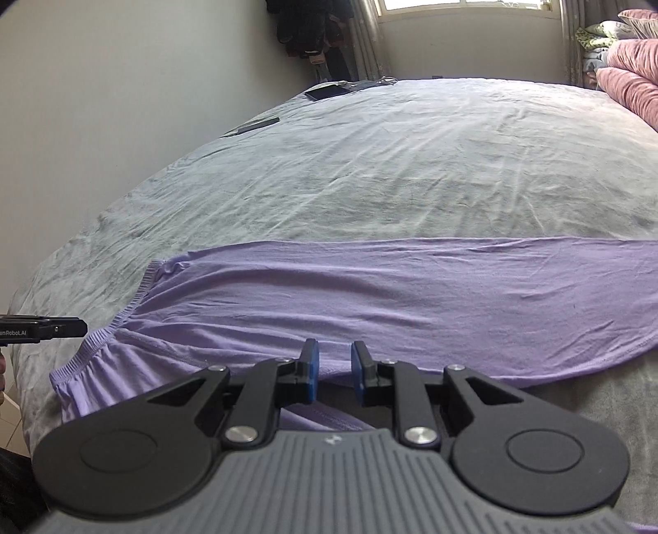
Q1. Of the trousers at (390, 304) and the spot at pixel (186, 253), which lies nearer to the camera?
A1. trousers at (390, 304)

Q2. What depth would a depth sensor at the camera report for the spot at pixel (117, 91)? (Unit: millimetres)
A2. 1098

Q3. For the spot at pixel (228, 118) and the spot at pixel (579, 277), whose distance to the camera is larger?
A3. spot at pixel (228, 118)

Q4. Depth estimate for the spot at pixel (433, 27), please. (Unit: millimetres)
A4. 1661

